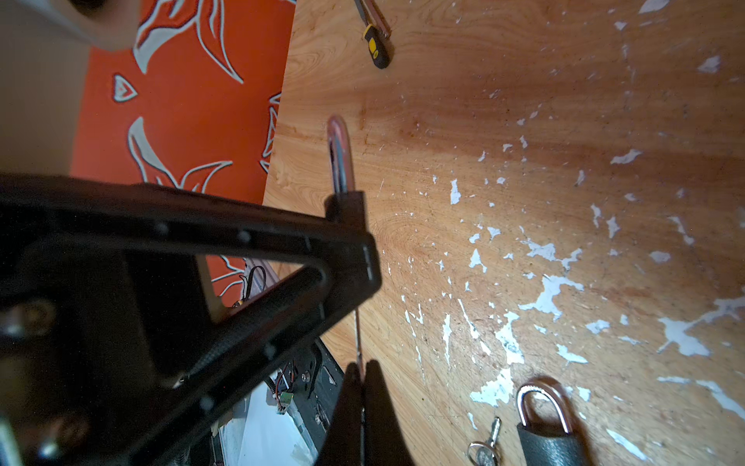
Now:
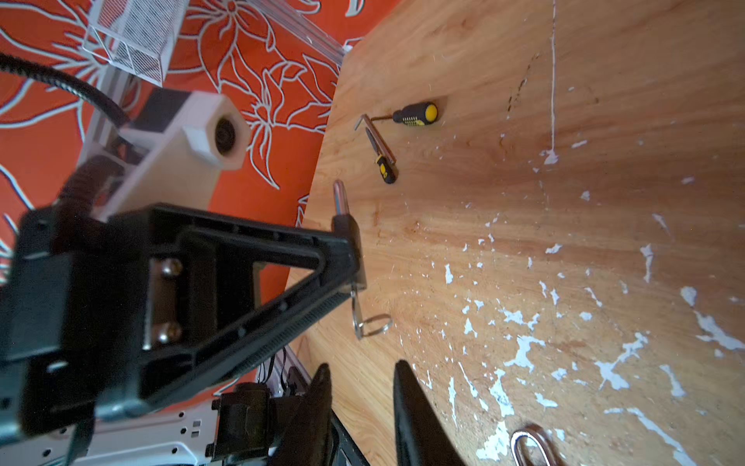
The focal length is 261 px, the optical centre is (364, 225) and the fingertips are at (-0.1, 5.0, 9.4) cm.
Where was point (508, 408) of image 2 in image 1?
[517, 356]
